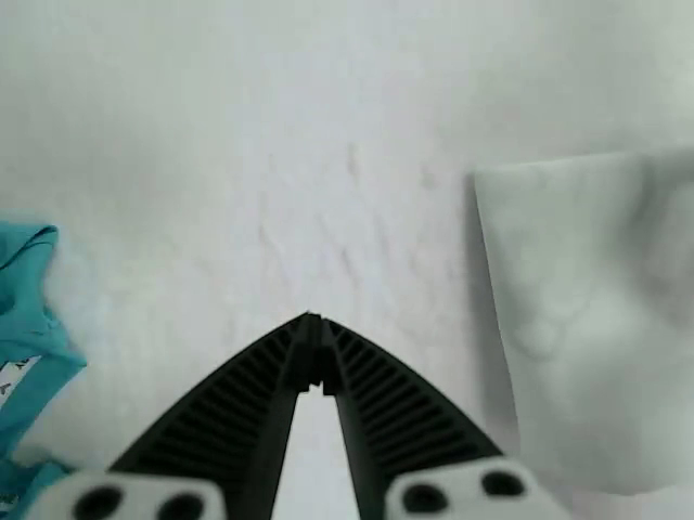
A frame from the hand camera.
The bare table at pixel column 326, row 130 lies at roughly 21cm from the camera.
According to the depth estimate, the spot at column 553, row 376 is 23cm from the camera.
